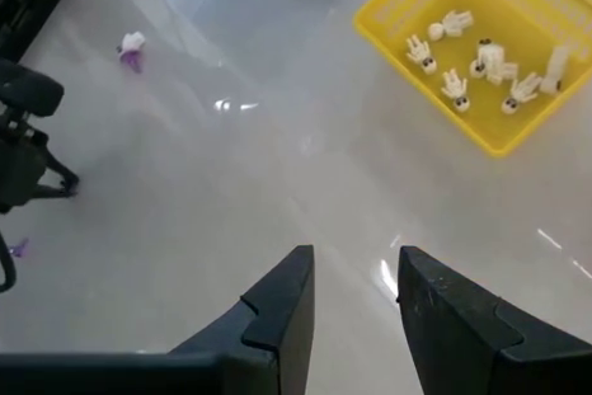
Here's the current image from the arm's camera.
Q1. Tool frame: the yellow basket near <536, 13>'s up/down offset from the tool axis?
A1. About 7.8 cm up.

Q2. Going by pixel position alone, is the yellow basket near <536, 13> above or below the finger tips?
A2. In the picture, the yellow basket near <536, 13> is above the finger tips.

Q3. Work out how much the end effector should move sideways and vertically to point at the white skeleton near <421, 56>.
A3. 6.5 cm to the right and 4.6 cm up.

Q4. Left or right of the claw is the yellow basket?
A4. Right, as far as I can tell.

